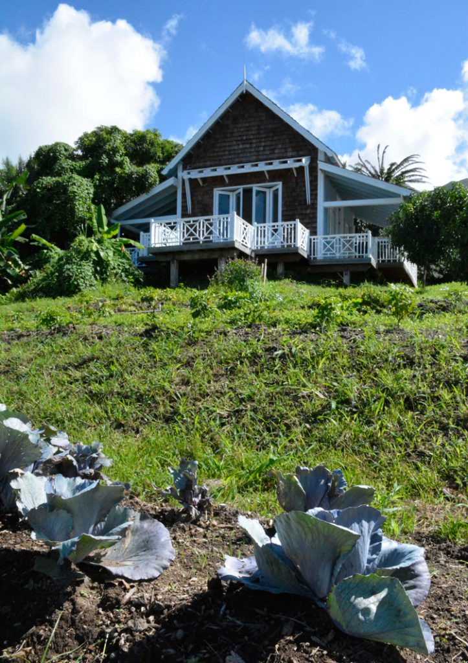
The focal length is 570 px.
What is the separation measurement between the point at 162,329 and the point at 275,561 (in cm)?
500

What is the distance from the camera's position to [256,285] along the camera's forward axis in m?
11.3

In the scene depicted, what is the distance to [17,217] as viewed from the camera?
62.1ft

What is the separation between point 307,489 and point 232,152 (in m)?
18.0

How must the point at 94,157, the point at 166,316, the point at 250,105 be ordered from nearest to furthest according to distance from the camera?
the point at 166,316, the point at 250,105, the point at 94,157

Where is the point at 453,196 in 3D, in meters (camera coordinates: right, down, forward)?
(5.74, -3.53, 14.80)

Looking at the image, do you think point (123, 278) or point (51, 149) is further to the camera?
point (51, 149)

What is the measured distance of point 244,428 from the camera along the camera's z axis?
4.33 metres

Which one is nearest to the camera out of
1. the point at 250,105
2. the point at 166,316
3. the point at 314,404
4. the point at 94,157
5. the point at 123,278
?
the point at 314,404

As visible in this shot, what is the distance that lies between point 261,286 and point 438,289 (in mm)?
5537

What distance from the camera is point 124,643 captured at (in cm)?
167

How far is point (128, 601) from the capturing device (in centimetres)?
186

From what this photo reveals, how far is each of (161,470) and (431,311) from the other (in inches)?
204

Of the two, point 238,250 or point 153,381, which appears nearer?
point 153,381

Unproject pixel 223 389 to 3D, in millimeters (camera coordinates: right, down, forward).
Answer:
(-90, 502, 4906)

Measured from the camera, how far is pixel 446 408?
13.6ft

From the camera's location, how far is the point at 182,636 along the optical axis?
168 cm

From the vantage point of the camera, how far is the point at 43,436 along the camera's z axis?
297 cm

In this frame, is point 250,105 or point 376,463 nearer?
point 376,463

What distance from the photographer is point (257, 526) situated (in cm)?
186

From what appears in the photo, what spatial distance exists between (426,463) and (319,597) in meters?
2.20

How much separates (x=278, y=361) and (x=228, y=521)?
2.64m

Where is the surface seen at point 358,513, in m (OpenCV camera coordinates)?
(0.38, 0.55, 1.71)
